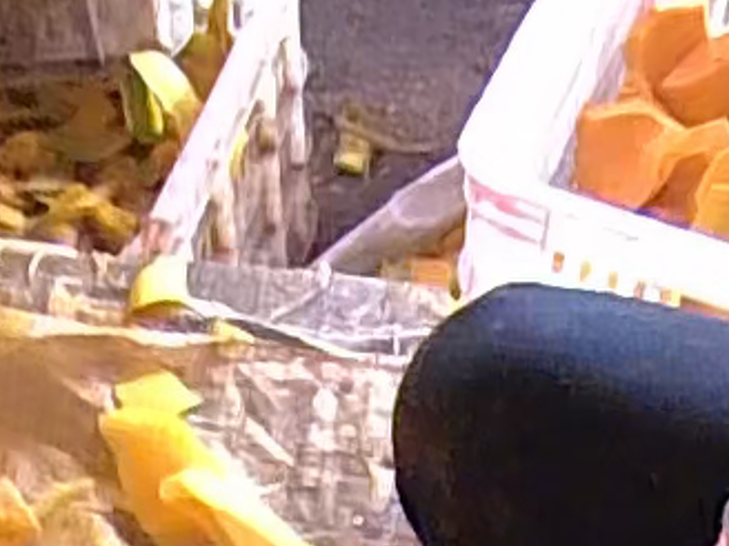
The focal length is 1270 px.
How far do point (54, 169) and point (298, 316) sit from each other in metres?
0.285

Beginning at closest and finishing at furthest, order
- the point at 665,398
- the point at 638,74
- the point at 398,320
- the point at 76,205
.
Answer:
the point at 665,398
the point at 398,320
the point at 76,205
the point at 638,74

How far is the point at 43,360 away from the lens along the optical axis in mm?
583

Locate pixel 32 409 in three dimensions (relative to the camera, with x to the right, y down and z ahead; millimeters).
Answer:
(-150, 62, 579)

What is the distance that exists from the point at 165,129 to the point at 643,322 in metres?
0.459

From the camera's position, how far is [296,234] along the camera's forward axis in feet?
3.526

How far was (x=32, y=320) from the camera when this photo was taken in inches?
23.50

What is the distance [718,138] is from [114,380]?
23.66 inches

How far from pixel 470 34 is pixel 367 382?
2.581ft

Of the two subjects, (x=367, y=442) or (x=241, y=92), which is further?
(x=241, y=92)

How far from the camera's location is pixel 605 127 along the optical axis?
99.3 centimetres

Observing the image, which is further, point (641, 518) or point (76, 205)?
point (76, 205)

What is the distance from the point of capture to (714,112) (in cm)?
107.4

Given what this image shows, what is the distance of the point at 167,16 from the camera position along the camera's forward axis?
772 millimetres

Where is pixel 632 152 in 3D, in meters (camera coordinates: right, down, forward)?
(0.216, -0.097, 1.014)

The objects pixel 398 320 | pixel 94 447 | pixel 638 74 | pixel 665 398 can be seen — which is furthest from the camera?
pixel 638 74

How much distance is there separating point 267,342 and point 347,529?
0.355ft

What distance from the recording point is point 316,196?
3.582 ft

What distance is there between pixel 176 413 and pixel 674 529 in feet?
0.755

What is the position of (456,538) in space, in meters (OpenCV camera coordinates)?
(0.035, 0.099, 0.472)

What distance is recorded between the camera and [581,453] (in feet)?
1.488

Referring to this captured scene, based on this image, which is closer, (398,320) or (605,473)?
(605,473)

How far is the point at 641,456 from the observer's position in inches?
17.75
